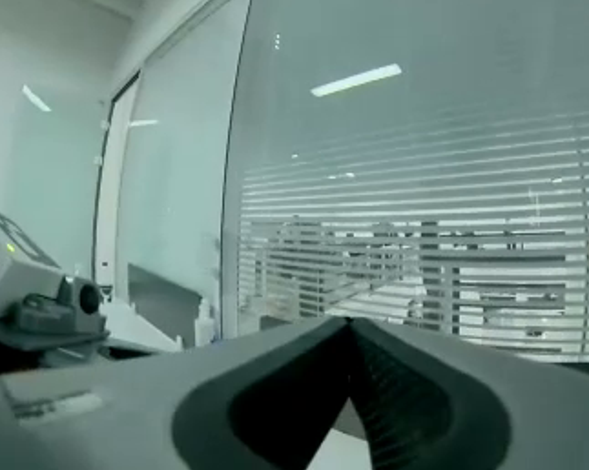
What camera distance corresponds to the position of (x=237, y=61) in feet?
2.680

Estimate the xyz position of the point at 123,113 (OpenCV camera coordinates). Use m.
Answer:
(-1.338, -0.847, 1.861)

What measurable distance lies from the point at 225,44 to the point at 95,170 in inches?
80.69

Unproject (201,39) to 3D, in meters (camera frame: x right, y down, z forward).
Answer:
(-0.464, -0.859, 1.056)

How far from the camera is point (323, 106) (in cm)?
59.7

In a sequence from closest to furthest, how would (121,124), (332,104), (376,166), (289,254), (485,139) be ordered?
(485,139)
(376,166)
(332,104)
(289,254)
(121,124)

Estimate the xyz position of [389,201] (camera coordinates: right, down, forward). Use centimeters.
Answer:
(17.8, -6.1, 49.7)

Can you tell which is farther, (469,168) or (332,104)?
(332,104)

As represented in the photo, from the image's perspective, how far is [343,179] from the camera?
1.852 feet

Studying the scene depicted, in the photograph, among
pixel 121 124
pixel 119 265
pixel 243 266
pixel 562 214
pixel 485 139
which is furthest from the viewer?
pixel 121 124

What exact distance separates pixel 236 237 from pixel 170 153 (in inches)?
24.17

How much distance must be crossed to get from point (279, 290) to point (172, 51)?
1.406 metres

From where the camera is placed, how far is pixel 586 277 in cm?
27.7

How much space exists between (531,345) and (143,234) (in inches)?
59.20

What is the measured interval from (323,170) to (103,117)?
2601 millimetres

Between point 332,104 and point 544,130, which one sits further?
point 332,104

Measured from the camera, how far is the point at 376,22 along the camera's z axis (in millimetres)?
491

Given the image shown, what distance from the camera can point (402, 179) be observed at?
0.477m

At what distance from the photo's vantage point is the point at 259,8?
784 millimetres

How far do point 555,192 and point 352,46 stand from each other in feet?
1.733

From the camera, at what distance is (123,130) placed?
179.3cm

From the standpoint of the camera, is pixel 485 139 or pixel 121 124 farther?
pixel 121 124

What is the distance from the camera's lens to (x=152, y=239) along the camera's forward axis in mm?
1251
